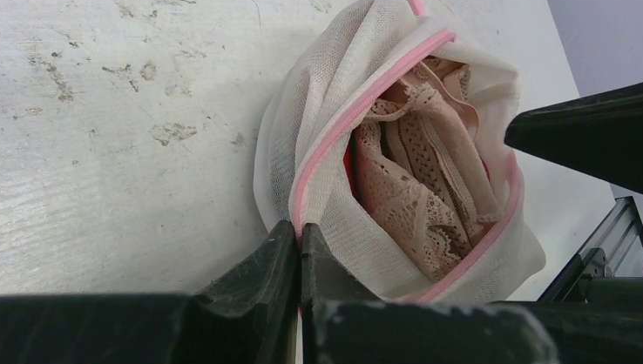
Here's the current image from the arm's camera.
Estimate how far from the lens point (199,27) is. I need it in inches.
8 in
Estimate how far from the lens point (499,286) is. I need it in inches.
6 in
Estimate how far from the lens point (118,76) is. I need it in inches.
7 in
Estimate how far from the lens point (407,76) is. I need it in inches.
7 in
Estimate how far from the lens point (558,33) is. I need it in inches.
23 in
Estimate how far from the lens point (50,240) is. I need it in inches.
6 in
